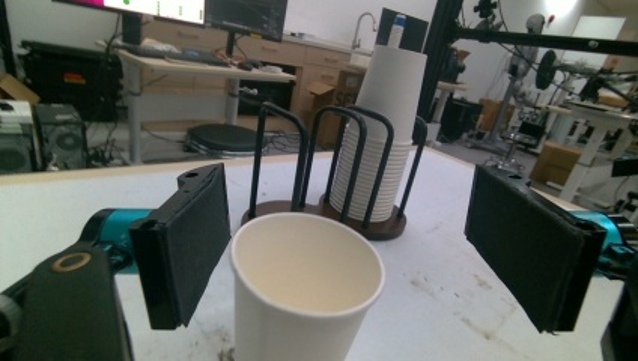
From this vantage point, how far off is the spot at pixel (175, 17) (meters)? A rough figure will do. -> 1.55 m
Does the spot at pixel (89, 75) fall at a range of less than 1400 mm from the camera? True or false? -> false
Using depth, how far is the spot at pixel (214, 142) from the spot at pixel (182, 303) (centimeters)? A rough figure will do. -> 120 cm
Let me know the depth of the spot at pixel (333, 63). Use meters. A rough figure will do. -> 3.12 m
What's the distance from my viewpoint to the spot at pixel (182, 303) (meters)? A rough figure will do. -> 0.07 m
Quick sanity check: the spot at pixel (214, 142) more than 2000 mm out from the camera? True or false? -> false
